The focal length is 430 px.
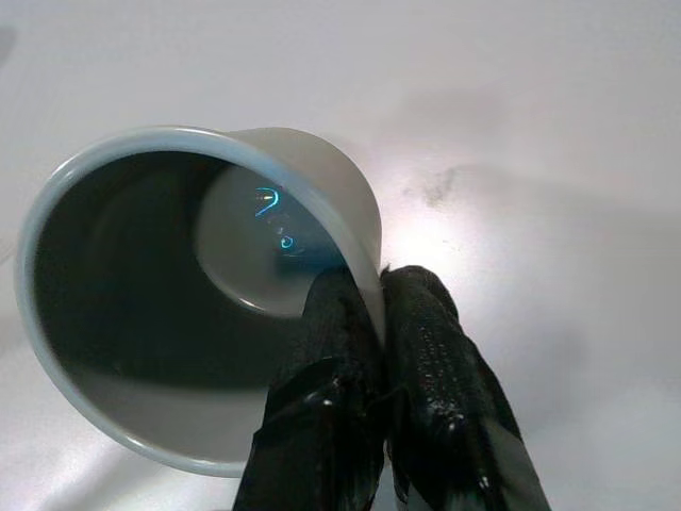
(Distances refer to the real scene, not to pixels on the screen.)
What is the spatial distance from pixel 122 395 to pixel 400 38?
0.669ft

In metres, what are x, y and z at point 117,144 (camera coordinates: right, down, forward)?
(-0.036, -0.017, 0.071)

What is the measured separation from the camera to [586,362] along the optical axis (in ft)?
0.536

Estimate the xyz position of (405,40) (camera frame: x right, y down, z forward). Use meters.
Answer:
(0.034, -0.106, 0.220)

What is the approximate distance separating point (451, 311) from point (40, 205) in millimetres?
74

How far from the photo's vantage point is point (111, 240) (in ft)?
0.349

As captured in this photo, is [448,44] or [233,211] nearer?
[233,211]

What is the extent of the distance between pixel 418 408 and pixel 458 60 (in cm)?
19.6

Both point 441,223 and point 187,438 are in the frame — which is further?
point 441,223

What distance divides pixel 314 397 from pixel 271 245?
8.9cm

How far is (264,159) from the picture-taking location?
70 millimetres

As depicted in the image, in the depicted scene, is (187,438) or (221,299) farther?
(221,299)

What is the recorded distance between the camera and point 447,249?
190 millimetres

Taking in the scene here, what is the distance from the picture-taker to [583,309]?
0.170m

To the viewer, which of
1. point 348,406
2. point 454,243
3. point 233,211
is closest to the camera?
point 348,406

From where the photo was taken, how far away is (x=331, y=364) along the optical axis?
62 mm

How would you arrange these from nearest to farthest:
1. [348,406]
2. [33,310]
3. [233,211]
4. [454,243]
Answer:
[348,406] → [33,310] → [233,211] → [454,243]

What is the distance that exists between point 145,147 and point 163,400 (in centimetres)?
5.8

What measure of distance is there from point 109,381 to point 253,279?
0.063 metres

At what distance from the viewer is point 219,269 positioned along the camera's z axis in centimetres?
14.6

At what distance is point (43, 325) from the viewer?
0.083 metres

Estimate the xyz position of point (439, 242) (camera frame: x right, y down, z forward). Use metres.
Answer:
(0.045, -0.003, 0.191)

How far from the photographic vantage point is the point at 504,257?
184mm
